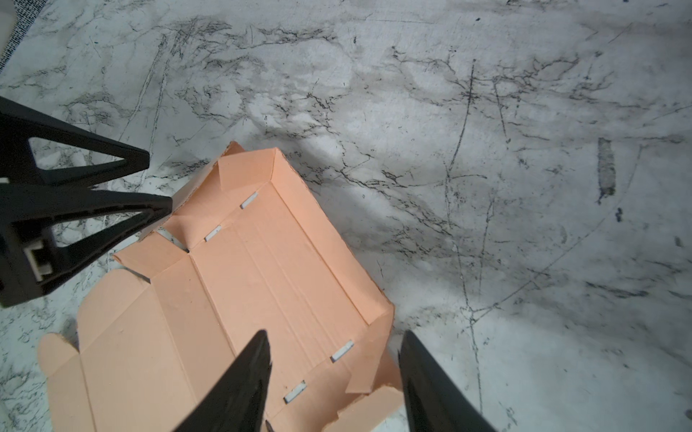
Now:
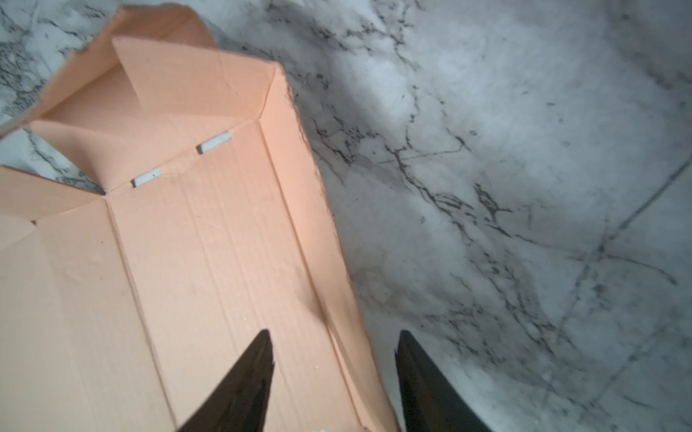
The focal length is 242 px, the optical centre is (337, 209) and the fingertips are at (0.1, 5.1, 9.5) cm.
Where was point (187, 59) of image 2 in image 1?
[240, 156]
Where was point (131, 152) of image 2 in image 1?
[204, 222]
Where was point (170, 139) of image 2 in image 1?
[226, 206]
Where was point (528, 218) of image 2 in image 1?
[411, 176]
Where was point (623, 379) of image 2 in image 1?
[489, 233]
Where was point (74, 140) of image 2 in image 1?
[178, 223]
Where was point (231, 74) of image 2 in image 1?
[258, 159]
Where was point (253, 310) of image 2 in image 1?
[287, 282]
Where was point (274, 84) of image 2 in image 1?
[276, 157]
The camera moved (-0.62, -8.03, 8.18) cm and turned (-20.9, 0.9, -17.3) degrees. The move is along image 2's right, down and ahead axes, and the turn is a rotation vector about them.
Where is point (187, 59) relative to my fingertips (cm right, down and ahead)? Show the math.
Same point in image 1: (240, 156)
Lens distortion: small
Corrected for the turn = (240, 156) rotated by (20.9, -0.9, 17.3) degrees = (256, 16)
Parallax in x = 256 - 187 = 69 px
Pixels from centre = 256 - 337 = -81 px
Depth = (focal length * move right - pixels from centre * move ahead) / parallax = (242 * (-0.62) - (-81) * 8.18) / 69 = (-150.04 - (-662.58)) / 69 = 512.54 / 69 = 7.4 cm
Right of the camera ~ -4.6 cm
Down from the camera ~ -4.3 cm
From the fingertips = (right, down, depth) - fingertips = (-4.6, -4.3, 7.4) - (0.1, 5.1, 9.5) = (-4.7, -9.4, -2.1) cm
Would closing now pinch that exact spot? no
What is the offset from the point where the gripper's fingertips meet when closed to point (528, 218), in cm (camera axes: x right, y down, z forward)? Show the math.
Same point in image 1: (411, 176)
Lens distortion: small
Corrected for the turn = (411, 176) rotated by (20.9, -0.9, 17.3) degrees = (436, 106)
Parallax in y = 106 - 218 = -112 px
Pixels from centre = 106 - 209 = -103 px
Depth = (focal length * move down - pixels from centre * move ahead) / parallax = (242 * (-8.03) - (-103) * 8.18) / (-112) = (-1943.26 - (-842.54)) / (-112) = -1100.72 / (-112) = 9.8 cm
Right of the camera = (x - centre x) * depth / focal length = (528 - 337) * 9.8 / 242 = 7.7 cm
Down from the camera = (y - centre y) * depth / focal length = (218 - 209) * 9.8 / 242 = 0.4 cm
From the fingertips = (right, down, depth) - fingertips = (7.7, 0.4, 9.8) - (0.1, 5.1, 9.5) = (7.6, -4.7, 0.3) cm
Would closing now pinch that exact spot? no
